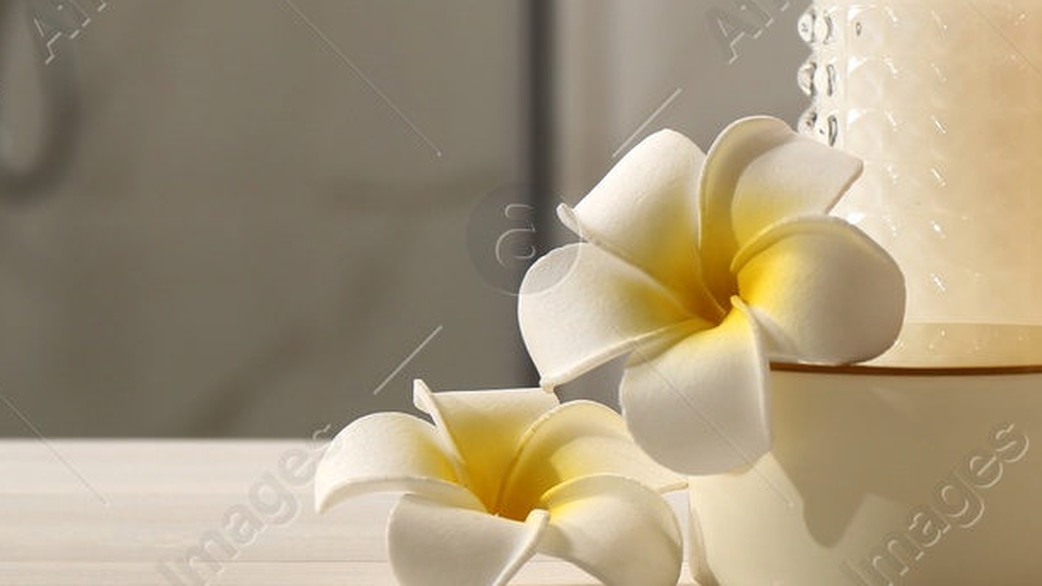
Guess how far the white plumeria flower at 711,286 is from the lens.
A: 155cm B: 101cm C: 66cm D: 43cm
C
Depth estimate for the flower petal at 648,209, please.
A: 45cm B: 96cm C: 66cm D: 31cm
C
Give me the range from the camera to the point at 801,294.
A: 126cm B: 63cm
B
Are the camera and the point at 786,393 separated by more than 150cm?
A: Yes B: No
B
